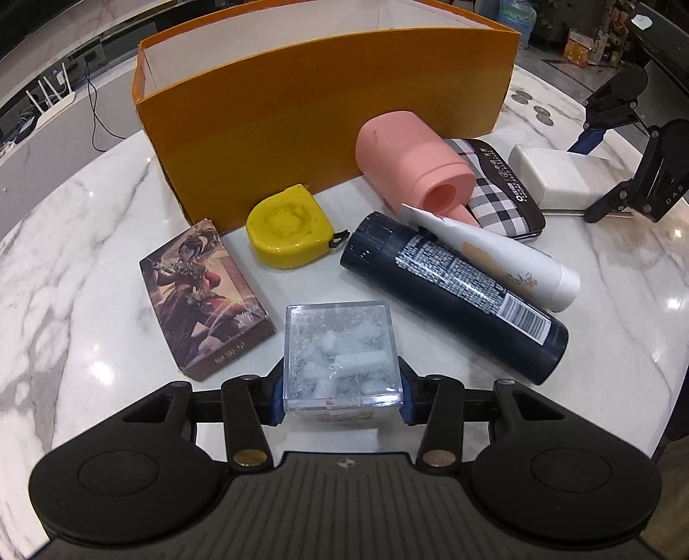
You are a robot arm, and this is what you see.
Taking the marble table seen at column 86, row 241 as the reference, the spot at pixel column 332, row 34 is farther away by 79 mm.
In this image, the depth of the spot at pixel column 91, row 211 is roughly 236 mm.
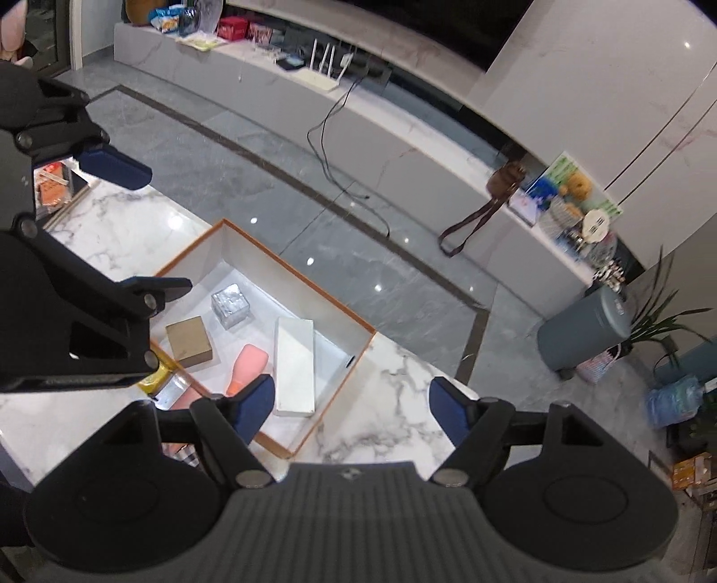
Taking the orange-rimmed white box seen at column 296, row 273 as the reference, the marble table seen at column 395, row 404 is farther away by 76 mm.
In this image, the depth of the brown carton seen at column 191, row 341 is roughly 450 mm.
